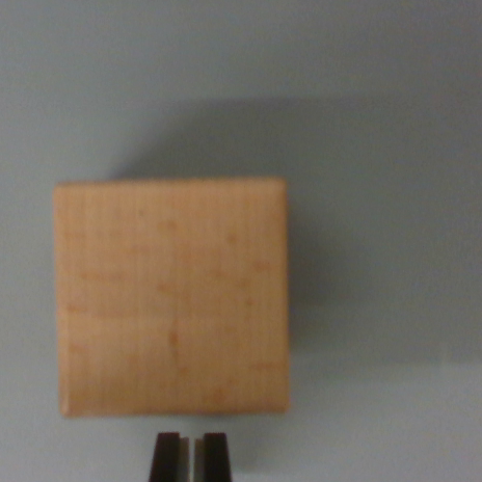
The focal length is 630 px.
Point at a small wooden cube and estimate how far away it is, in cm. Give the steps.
Position in the image: (171, 276)
Opposite edges: (169, 180), (174, 413)
Apparent size = sqrt((174 - 169)^2 + (413 - 180)^2) = 233 px
Real size ≈ 4.4 cm
Distance = focal length * real size / apparent size = 630 * 4.4 / 233 = 11.9 cm
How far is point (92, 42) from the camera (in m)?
0.158
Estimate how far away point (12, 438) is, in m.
0.163
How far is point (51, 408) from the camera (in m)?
0.162
